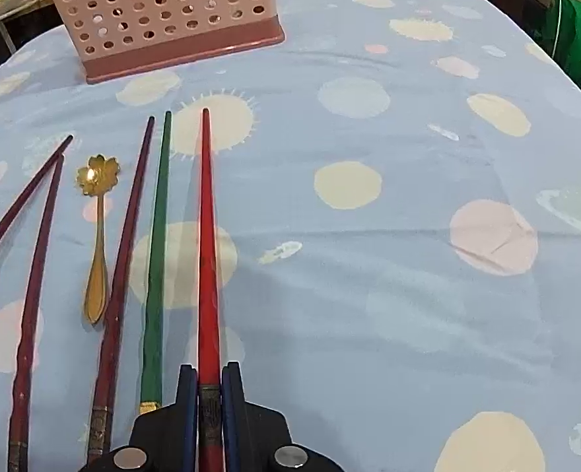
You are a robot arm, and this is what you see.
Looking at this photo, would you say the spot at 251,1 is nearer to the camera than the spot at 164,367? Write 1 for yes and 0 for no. 0
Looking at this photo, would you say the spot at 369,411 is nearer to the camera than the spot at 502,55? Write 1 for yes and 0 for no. 1
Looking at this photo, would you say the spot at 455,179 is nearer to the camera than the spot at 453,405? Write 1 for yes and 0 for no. 0
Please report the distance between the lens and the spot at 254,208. 20.4 centimeters
